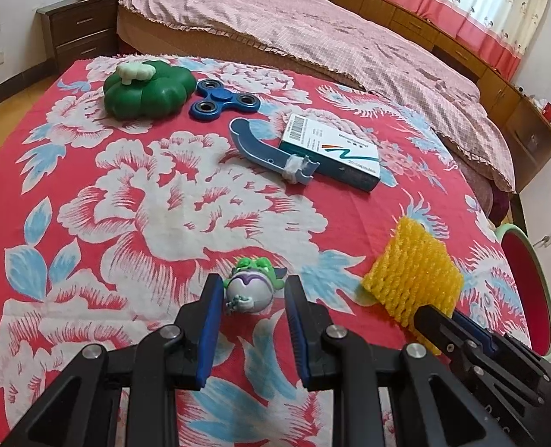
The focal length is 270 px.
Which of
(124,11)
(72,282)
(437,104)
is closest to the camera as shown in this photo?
(72,282)

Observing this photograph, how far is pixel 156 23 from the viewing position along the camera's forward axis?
32.13 inches

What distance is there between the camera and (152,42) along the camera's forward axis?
0.910m

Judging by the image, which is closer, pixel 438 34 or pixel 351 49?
pixel 351 49

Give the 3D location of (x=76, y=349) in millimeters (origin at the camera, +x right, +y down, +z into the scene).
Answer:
(-103, 68, 98)

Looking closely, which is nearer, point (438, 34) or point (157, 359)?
point (157, 359)

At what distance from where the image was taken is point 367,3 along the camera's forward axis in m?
2.027

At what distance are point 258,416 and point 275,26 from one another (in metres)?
0.975

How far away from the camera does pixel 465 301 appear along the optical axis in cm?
18.3

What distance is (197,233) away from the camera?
158 millimetres

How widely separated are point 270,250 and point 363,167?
0.108 meters

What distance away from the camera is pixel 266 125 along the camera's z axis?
239 mm

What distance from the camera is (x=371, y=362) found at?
2.51 inches

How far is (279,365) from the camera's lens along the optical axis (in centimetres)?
12.7

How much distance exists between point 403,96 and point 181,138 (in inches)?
26.23

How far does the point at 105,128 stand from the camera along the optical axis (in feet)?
0.614

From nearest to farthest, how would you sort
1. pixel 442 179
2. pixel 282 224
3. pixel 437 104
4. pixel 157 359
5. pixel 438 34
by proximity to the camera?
pixel 157 359
pixel 282 224
pixel 442 179
pixel 437 104
pixel 438 34

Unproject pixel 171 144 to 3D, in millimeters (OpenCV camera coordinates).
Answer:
(-83, -64, 195)

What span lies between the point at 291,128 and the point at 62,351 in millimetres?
229

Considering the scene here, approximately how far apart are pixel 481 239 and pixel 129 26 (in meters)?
1.557

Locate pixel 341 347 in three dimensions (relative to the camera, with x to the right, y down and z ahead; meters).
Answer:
(0.020, 0.037, 0.072)

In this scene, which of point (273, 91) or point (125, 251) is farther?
point (273, 91)

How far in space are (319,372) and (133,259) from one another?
12.0 centimetres
